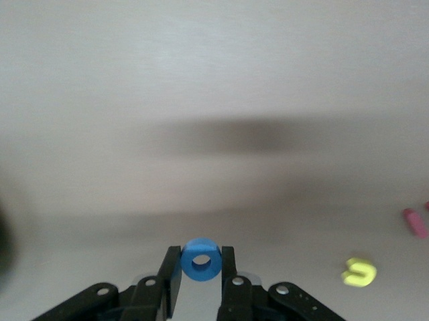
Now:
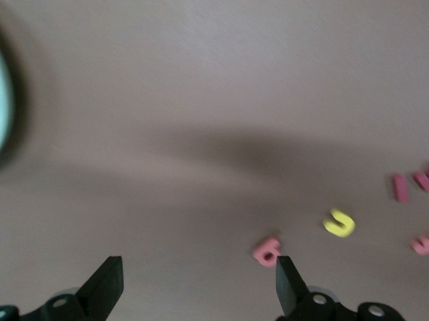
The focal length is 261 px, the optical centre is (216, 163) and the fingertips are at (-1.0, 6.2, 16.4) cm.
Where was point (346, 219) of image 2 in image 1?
[366, 267]
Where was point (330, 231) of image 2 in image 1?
[350, 283]
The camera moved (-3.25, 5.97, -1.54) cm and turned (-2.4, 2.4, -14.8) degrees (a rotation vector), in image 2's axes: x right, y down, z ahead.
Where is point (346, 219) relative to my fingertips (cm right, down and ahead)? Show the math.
Same point in image 1: (366, 267)
Lens distortion: small
With the camera's turn undone = (366, 267) rotated by (2.4, -2.4, 14.8) degrees = (321, 285)
Parallax in y = 285 - 219 = 66 px
Pixels from centre = 285 - 163 = 122 px
Depth = (focal length * move down - pixels from centre * move ahead) / parallax = (261 * 5.97 - 122 * (-1.54)) / 66 = (1558.17 - (-187.88)) / 66 = 1746.05 / 66 = 26.5 cm
Right of the camera: about 13.4 cm
Down from the camera: about 5.8 cm
From the fingertips = (right, down, depth) - fingertips = (13.4, 5.8, 26.5) - (-1.0, 6.2, 16.4) = (14.4, -0.4, 10.1) cm
Between the fingers? no
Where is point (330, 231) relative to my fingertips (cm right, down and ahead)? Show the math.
Same point in image 1: (350, 283)
Lens distortion: small
With the camera's turn undone = (350, 283) rotated by (2.4, -2.4, 14.8) degrees = (302, 296)
Parallax in y = 296 - 231 = 65 px
Pixels from centre = 296 - 163 = 133 px
Depth = (focal length * move down - pixels from centre * move ahead) / parallax = (261 * 5.97 - 133 * (-1.54)) / 65 = (1558.17 - (-204.82)) / 65 = 1762.99 / 65 = 27.1 cm
Right of the camera = (x - centre x) * depth / focal length = (330 - 216) * 27.1 / 261 = 11.8 cm
Down from the camera = (y - centre y) * depth / focal length = (231 - 163) * 27.1 / 261 = 7.1 cm
From the fingertips = (right, down, depth) - fingertips = (11.8, 7.1, 27.1) - (-1.0, 6.2, 16.4) = (12.8, 0.9, 10.7) cm
Between the fingers? no
